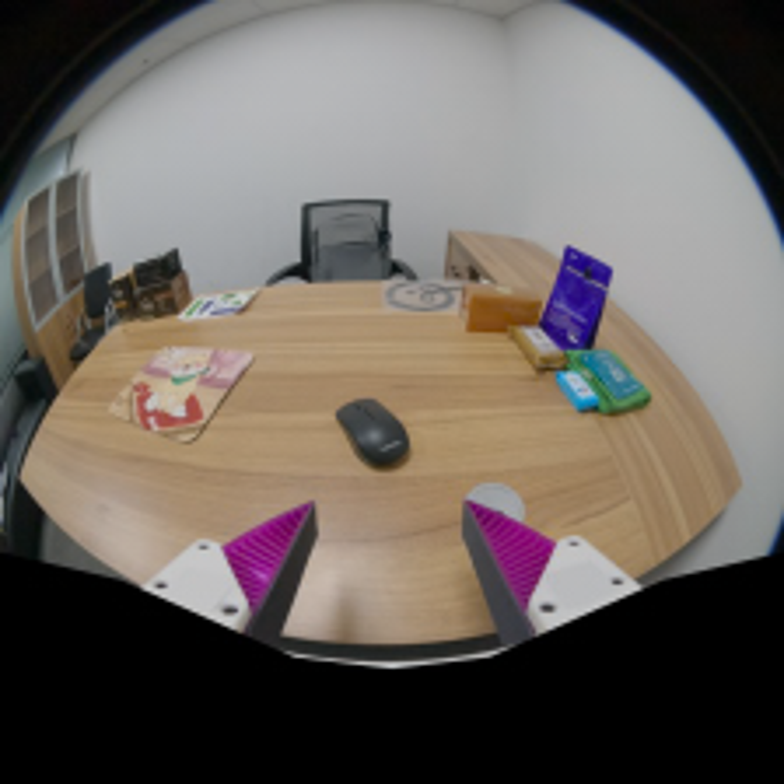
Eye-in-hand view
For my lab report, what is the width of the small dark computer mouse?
5.2 centimeters
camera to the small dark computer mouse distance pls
33.6 centimeters
